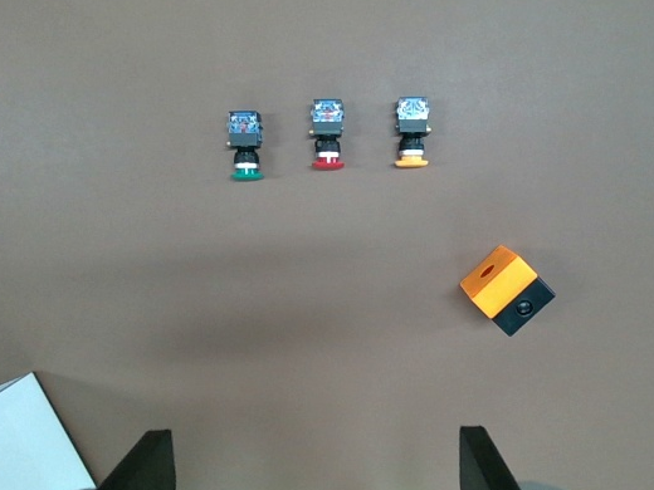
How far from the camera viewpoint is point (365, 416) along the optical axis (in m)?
0.653

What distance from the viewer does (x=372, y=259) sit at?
0.614m

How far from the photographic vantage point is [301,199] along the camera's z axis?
1.993 ft

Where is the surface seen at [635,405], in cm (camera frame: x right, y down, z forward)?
(41.3, 21.4, 62.1)

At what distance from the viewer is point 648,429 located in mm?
626

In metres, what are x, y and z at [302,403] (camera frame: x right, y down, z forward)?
(-0.033, 0.216, 0.657)

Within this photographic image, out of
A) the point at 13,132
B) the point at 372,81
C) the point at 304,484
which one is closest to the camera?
the point at 372,81

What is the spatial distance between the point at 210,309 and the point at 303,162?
8.93 inches

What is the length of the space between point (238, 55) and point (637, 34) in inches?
18.12

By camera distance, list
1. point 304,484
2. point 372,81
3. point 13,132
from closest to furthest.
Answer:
point 372,81, point 13,132, point 304,484

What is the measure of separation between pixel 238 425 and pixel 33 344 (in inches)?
11.71

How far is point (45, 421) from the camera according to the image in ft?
2.152

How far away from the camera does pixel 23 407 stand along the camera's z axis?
63.0 centimetres

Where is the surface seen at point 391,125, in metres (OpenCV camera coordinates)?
(0.078, -0.143, 0.583)

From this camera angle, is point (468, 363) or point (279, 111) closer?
point (279, 111)

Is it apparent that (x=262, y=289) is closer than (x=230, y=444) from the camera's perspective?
Yes

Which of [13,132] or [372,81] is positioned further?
[13,132]

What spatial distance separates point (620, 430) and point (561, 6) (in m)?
0.545

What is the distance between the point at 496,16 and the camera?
0.552m

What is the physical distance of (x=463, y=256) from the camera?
605 mm

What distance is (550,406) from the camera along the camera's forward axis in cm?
63.1

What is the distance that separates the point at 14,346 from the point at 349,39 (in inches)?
23.39

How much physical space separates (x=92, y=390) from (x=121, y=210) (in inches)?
10.07
